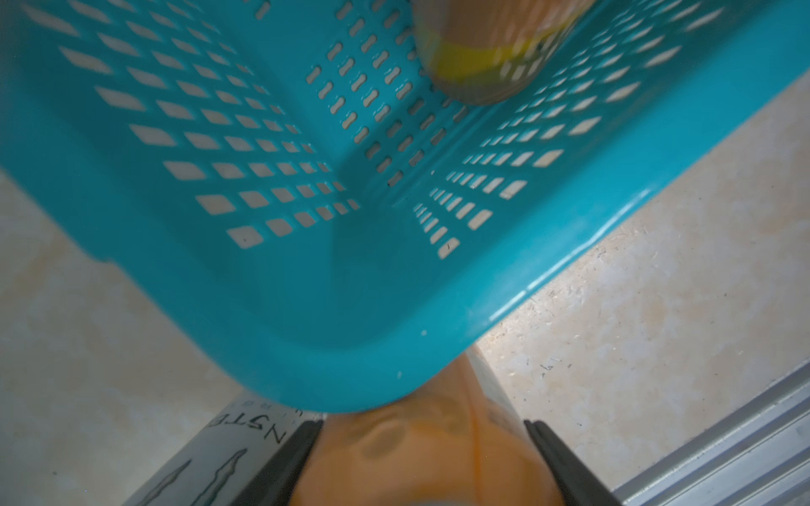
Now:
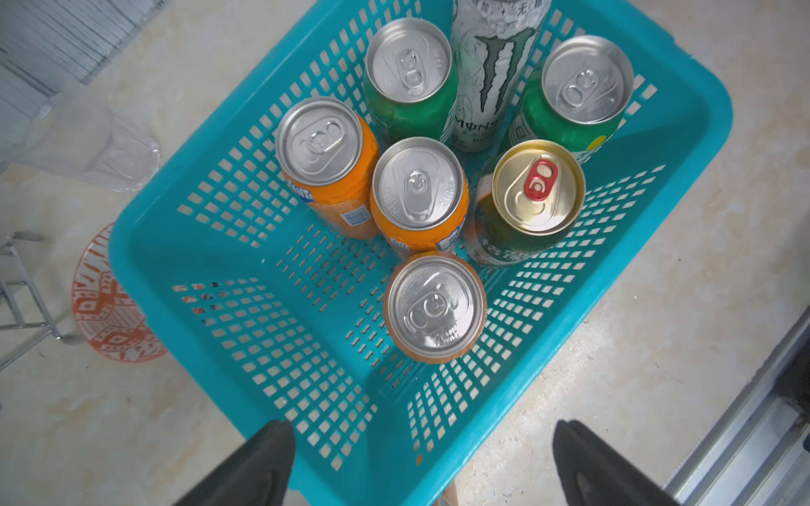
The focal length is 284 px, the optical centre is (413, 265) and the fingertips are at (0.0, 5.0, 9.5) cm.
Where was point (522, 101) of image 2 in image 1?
out of view
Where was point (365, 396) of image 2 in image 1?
[338, 183]
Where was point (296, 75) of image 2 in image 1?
out of view
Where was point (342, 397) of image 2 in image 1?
[289, 157]
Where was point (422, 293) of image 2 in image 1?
out of view
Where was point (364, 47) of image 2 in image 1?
out of view
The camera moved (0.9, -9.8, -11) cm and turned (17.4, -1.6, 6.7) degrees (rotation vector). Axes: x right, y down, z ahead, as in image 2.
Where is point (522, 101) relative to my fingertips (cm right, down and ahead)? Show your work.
In image 1: out of view, so can't triangulate
Depth by eye ≈ 18.8 cm
Right of the camera ≈ 7.2 cm
Down from the camera ≈ -10.2 cm
Offset = (right, down, depth) - fingertips = (7.2, -10.2, 18.8) - (0.0, 5.0, 9.5) = (7.2, -15.2, 9.3) cm
Would the fingertips close on that exact spot? no
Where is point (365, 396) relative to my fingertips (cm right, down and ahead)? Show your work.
In image 1: (338, 183)
Lens distortion: small, but non-square pixels can throw off triangulation
Depth by eye ≈ 24.9 cm
Right of the camera ≈ -4.2 cm
Down from the camera ≈ 10.8 cm
Offset = (right, down, depth) - fingertips = (-4.2, 10.8, 24.9) - (0.0, 5.0, 9.5) = (-4.2, 5.8, 15.4) cm
Would the fingertips close on that exact spot? no
